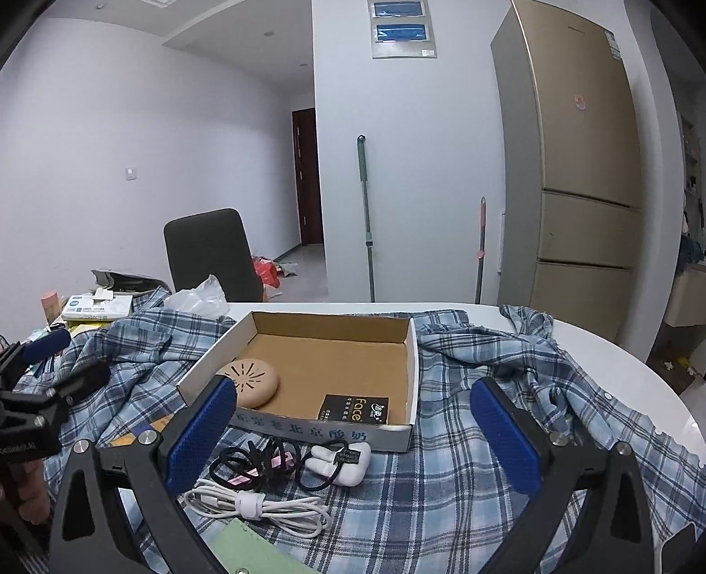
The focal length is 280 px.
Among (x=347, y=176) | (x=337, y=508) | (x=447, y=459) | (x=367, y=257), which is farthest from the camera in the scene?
(x=367, y=257)

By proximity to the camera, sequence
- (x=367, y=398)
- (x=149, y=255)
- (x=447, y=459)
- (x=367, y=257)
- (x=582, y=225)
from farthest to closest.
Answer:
(x=149, y=255) > (x=367, y=257) > (x=582, y=225) > (x=367, y=398) > (x=447, y=459)

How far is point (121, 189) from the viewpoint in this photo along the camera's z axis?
50.04 inches

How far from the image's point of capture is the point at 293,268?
10.600 feet

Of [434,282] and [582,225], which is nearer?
[582,225]

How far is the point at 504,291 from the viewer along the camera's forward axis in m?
1.275

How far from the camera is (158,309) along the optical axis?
1.270ft

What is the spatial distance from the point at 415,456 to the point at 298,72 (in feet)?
12.687

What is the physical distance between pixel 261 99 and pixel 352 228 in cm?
276.1

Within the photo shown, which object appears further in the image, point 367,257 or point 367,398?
point 367,257

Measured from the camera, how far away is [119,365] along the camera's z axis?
0.993 ft

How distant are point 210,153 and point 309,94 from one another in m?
2.271

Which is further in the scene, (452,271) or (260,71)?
(260,71)

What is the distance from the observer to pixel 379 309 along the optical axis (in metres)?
0.506

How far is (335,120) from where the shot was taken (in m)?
1.257

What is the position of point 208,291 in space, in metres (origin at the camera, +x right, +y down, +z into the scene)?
(-0.290, 0.007, 0.511)

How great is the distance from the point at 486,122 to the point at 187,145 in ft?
7.238

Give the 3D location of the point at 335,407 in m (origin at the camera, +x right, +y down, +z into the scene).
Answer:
(-0.016, 0.113, 0.246)

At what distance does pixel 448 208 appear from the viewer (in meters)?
1.304

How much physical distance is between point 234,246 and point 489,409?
46.11 inches

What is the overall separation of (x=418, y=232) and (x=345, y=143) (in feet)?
1.934

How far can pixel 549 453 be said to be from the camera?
2.09 inches

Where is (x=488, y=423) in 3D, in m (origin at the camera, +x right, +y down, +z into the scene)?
(0.050, 0.049, 0.085)
